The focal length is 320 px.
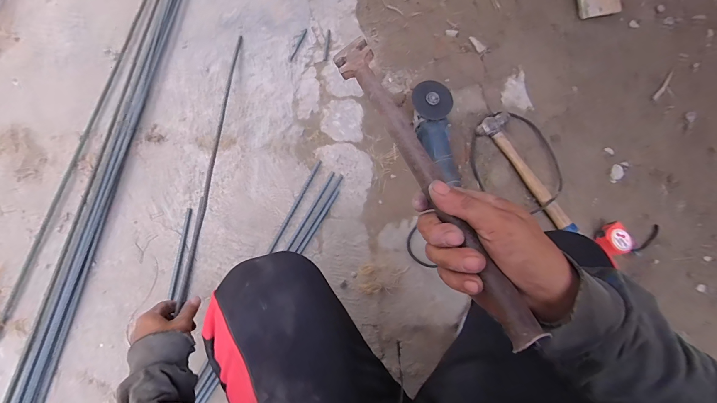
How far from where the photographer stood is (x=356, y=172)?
0.754 meters

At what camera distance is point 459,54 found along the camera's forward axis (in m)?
0.875

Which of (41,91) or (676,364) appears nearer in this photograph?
(676,364)

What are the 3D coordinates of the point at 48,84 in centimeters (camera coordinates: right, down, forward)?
(-77.8, -29.3, 79.4)

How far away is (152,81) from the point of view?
0.810 m

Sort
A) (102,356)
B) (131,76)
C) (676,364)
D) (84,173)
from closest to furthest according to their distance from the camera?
(676,364)
(102,356)
(84,173)
(131,76)

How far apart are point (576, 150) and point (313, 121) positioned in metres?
0.668

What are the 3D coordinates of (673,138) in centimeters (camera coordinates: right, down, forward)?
(78.8, -15.7, 79.3)

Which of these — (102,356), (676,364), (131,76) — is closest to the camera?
(676,364)

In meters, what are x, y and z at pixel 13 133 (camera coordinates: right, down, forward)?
(-0.819, -0.161, 0.754)

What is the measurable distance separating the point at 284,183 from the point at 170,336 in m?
0.391

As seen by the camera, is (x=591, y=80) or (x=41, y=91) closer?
(x=41, y=91)

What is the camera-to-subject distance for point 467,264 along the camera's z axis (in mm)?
235

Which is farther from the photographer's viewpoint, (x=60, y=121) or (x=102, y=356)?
(x=60, y=121)

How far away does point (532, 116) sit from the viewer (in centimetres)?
80.5

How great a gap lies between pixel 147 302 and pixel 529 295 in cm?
72.2

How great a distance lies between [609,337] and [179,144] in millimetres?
846

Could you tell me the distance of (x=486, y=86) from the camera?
0.844m

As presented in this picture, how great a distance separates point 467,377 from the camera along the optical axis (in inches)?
14.04

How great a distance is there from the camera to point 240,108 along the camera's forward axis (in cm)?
80.0

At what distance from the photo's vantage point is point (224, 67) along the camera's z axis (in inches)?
32.53

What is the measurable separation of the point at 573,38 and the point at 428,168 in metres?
0.940

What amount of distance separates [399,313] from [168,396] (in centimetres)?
42.4
